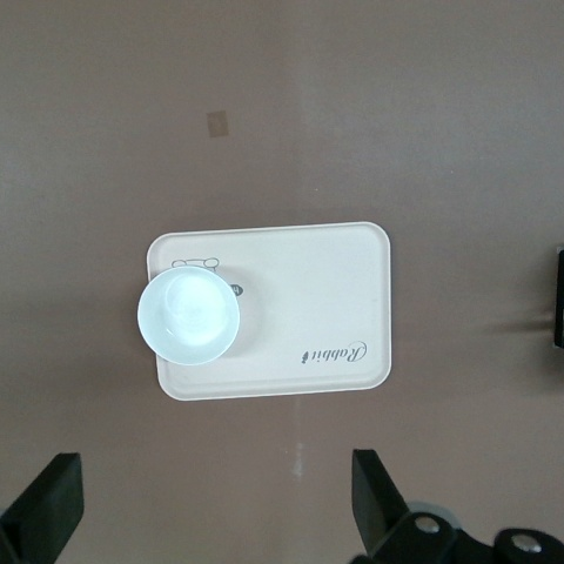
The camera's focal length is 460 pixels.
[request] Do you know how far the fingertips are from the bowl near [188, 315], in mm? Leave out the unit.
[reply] 417
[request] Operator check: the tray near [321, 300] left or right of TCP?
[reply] right
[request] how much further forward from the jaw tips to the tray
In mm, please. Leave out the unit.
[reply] 429
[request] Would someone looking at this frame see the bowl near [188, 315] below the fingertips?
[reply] no
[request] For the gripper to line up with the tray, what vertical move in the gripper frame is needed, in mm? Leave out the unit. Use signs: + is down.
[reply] -8
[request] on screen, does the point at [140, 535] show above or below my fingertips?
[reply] below
